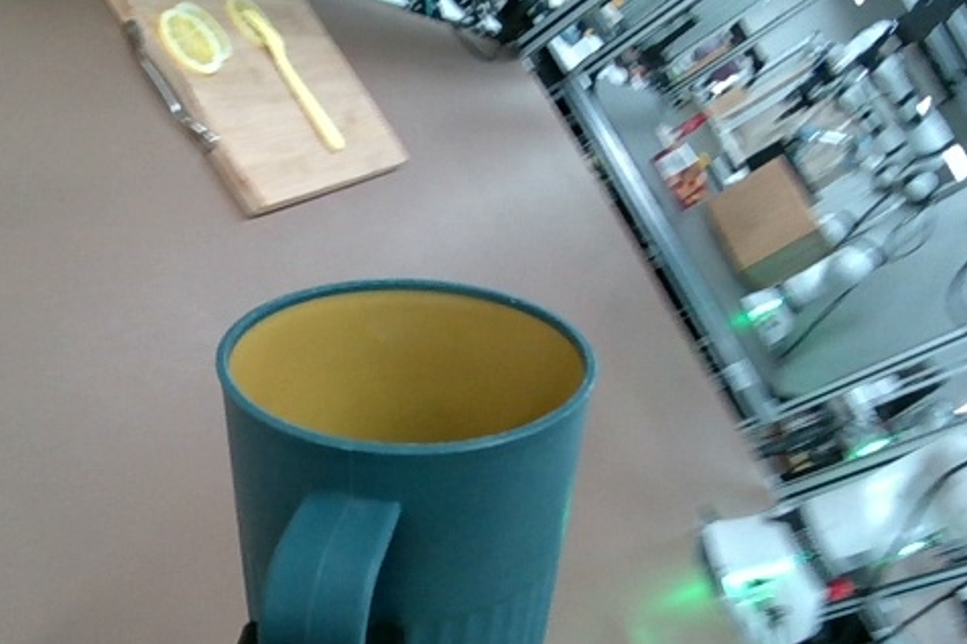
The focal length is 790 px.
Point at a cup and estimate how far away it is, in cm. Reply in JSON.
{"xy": [407, 413], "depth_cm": 19.8}
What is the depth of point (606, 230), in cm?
164.4
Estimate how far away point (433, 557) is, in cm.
14.4
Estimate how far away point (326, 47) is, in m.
0.87
